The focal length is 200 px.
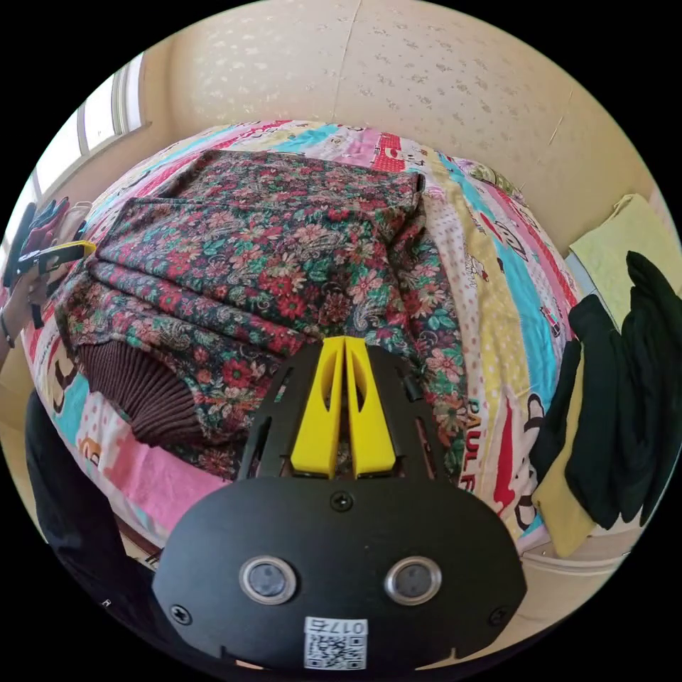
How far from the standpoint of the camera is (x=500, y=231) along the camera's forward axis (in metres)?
0.43

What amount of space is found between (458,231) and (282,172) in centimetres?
41.7

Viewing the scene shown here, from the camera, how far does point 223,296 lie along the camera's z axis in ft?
0.60

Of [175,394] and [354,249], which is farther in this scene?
[354,249]

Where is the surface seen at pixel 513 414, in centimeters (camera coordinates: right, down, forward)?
(22.8, 8.9, 19.5)

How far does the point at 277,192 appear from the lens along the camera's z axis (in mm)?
314

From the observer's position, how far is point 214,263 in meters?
0.20

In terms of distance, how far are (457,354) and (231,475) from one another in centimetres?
24.6

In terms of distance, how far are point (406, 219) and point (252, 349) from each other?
1.020 ft

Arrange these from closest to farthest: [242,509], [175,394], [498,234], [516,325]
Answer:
[242,509]
[175,394]
[516,325]
[498,234]

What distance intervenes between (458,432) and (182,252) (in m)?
0.38

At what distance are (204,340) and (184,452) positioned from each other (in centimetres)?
10.0

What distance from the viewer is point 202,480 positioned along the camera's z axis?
0.399 feet

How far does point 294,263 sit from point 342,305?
76 millimetres

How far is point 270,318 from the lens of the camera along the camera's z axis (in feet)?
0.60

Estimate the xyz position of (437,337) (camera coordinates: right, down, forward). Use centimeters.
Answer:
(10.7, -1.0, 20.5)

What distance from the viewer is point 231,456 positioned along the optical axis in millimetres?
129

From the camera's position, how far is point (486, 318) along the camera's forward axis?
264mm

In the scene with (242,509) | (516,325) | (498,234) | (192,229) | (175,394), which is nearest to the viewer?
(242,509)

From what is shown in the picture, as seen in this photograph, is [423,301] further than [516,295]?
No

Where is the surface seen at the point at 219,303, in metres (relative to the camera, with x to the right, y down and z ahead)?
(-0.123, -0.044, 0.179)

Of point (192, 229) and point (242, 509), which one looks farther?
point (192, 229)

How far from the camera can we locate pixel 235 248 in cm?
21.3
